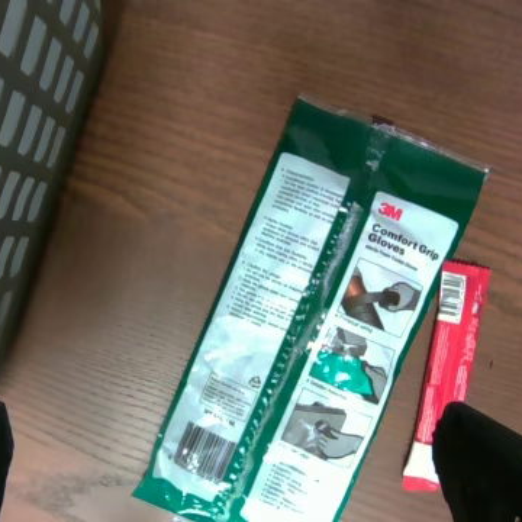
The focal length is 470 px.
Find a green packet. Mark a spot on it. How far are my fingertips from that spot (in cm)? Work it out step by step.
Where the fingertips would meet: pixel (213, 428), depth ≈ 9.5 cm
Green packet: pixel (367, 196), depth ≈ 31.7 cm
Forward = object depth − fingertip depth = 31.7 − 9.5 = 22.2 cm
Right of the fingertips ≈ 10.2 cm
Down from the fingertips ≈ -7.8 cm
Straight-line distance = √(forward² + right² + down²) = √(22.2² + 10.2² + (-7.8)²) = 25.6 cm
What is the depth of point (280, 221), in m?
0.32
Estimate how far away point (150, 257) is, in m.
0.34
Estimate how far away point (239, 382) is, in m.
0.32
